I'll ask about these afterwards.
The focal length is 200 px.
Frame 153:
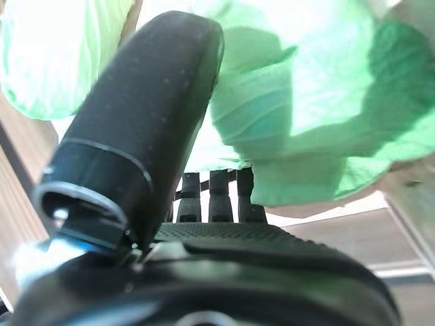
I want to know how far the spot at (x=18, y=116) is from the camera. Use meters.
0.238
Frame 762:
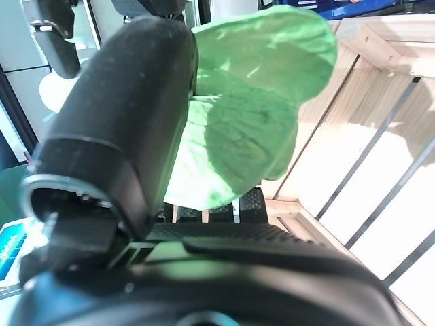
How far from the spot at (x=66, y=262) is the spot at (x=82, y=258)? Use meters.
0.004
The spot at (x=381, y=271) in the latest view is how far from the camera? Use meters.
0.317
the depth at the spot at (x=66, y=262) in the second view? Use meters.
0.050
